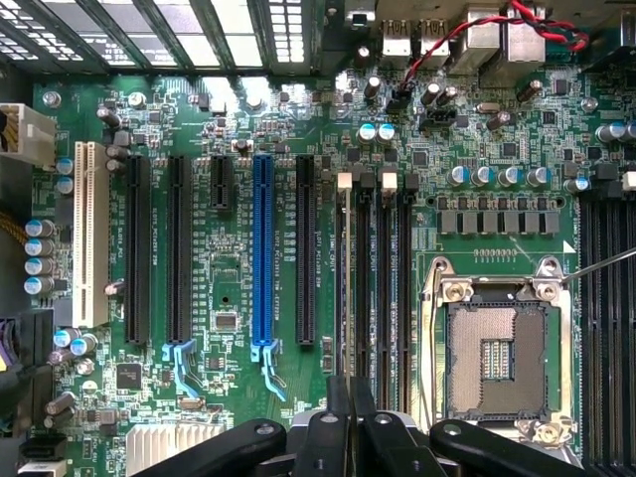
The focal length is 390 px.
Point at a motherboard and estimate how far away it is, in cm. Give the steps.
Position in the image: (248, 238)
Opposite edges: (29, 279), (578, 263)
Apparent size = sqrt((578 - 29)^2 + (279 - 263)^2) = 549 px
Actual size ≈ 27.0 cm
Depth = focal length * actual size / apparent size = 390 * 27.0 / 549 = 19.2 cm
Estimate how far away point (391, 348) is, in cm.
19.3
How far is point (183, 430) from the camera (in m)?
0.187
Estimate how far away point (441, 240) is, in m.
0.197
